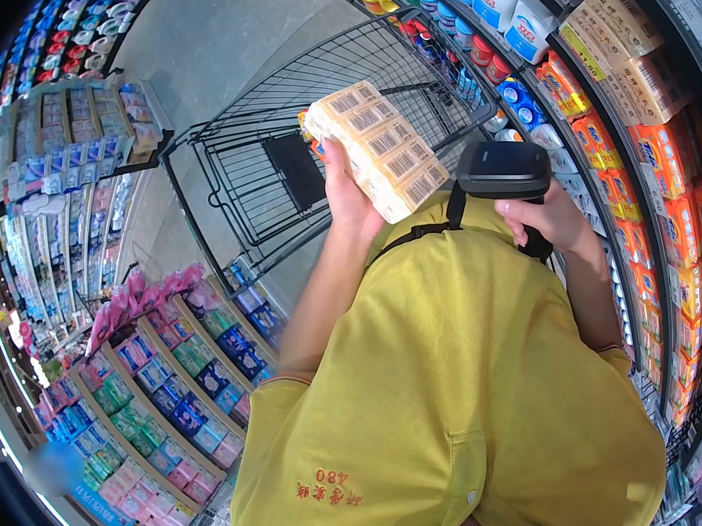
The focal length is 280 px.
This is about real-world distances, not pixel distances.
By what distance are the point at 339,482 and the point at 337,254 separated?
25.9 cm

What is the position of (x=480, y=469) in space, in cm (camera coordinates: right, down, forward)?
(8.3, 13.7, 13.1)

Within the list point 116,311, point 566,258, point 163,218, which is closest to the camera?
point 566,258

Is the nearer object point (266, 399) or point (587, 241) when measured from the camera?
point (587, 241)

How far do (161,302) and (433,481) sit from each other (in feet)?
4.731

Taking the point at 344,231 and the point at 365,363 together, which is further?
the point at 344,231

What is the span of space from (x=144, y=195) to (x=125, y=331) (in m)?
1.696

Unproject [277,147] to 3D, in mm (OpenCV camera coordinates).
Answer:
(-244, -374, 831)

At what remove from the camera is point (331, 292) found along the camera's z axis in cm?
36.1

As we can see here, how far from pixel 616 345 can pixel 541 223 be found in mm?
237

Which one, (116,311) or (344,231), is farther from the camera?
(116,311)

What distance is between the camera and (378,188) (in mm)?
305

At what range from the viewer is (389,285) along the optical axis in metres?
0.302

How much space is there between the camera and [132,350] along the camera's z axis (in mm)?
900

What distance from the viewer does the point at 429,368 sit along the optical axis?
208mm

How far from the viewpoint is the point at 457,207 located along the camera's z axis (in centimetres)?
36.2

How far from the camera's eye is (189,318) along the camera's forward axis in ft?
4.083

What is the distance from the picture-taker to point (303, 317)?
0.369 metres

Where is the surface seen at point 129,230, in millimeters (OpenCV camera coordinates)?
(-2407, -358, 2280)

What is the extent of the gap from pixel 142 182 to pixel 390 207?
101.18 inches

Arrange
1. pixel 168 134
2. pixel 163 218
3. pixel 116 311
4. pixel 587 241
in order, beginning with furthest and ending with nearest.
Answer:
pixel 163 218 → pixel 168 134 → pixel 116 311 → pixel 587 241

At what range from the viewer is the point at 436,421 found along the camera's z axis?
0.170 meters

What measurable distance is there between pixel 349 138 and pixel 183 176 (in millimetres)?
2344
